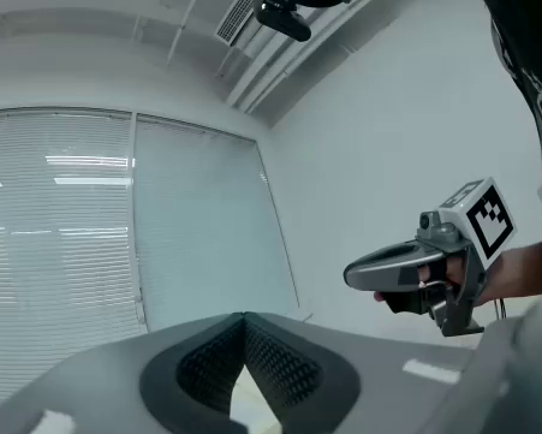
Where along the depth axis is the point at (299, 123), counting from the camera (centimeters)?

157.3 cm

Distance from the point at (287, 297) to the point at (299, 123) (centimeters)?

148.3 cm

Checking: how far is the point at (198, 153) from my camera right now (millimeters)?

1136 mm

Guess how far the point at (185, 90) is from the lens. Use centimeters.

118.9 cm

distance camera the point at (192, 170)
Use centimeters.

106.6 cm

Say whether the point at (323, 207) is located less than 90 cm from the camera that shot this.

nope

